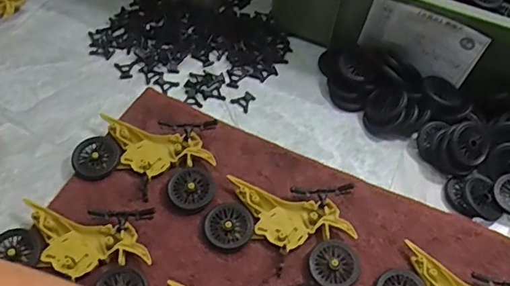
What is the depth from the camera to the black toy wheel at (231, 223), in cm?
37.4
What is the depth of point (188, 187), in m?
0.388
